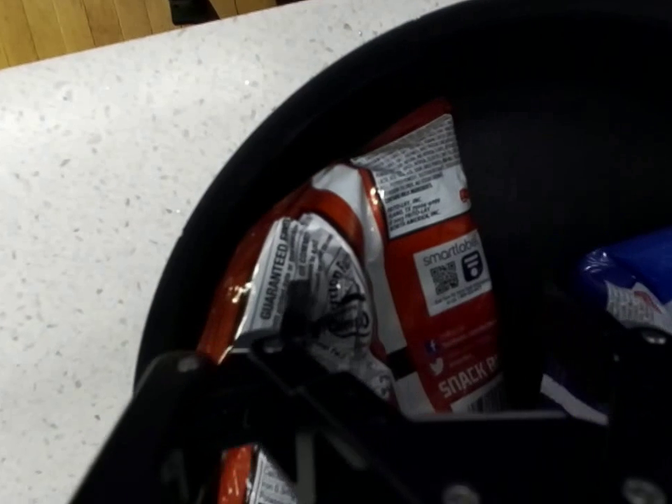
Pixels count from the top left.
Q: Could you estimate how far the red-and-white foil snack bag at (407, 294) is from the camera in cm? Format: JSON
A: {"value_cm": 17.9}
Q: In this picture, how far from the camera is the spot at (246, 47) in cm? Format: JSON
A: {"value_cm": 20.3}
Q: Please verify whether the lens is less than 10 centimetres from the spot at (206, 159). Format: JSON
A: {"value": false}
